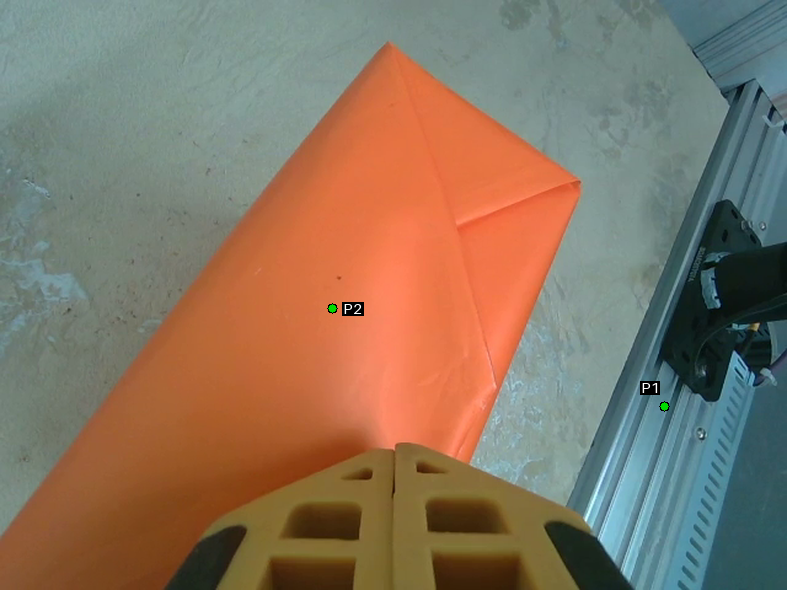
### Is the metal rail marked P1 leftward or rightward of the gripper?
Right.

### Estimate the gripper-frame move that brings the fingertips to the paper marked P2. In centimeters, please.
Left 1.2 cm; up 2.8 cm; forward 1.3 cm.

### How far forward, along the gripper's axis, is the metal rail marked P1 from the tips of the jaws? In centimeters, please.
22.8 cm.

